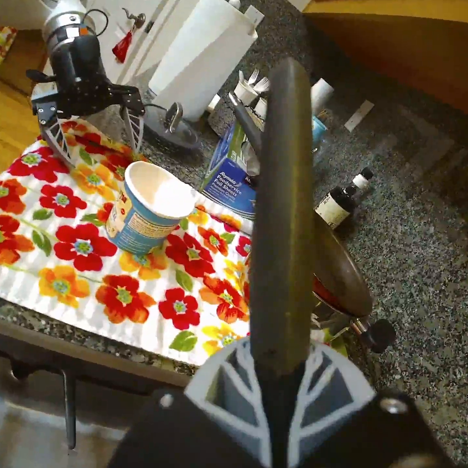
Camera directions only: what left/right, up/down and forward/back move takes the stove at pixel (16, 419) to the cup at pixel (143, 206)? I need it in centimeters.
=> right: 5.1 centimetres, up: 17.6 centimetres, forward: 13.7 centimetres
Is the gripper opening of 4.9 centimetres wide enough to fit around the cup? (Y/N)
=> N
